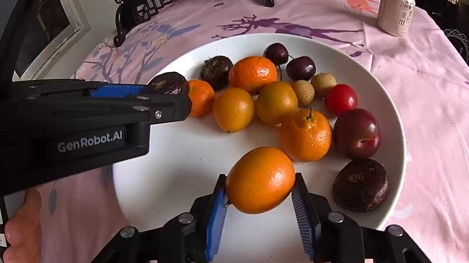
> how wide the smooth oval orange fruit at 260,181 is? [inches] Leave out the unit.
1.5
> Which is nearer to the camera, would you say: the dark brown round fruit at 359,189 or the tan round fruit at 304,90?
dark brown round fruit
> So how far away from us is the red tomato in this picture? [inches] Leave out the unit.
6.5
